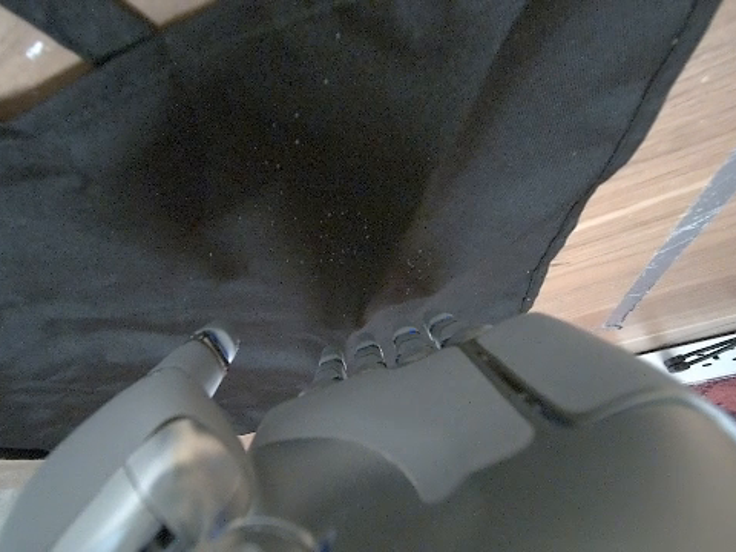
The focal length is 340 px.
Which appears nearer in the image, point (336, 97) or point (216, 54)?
point (216, 54)

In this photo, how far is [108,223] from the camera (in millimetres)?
123

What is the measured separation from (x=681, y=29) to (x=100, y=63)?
171mm

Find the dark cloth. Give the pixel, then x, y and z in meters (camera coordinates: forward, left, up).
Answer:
(289,183), at (0.131, 0.032, 0.033)

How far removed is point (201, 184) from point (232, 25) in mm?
53

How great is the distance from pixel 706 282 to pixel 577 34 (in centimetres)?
32.1

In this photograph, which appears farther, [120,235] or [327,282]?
[327,282]

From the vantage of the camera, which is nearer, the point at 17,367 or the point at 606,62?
the point at 606,62

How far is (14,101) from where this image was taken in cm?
8.2

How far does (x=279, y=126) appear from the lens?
110mm

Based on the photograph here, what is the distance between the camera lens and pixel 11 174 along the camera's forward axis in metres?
0.096

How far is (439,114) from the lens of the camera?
124 mm

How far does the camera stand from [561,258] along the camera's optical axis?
0.242m

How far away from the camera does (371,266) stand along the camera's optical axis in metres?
0.194

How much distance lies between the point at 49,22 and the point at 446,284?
214 mm

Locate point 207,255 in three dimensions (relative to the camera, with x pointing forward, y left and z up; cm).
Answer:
(15.3, 7.7, 0.9)

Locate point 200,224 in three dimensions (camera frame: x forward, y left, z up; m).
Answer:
(0.136, 0.072, 0.020)

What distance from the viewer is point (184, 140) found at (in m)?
0.105
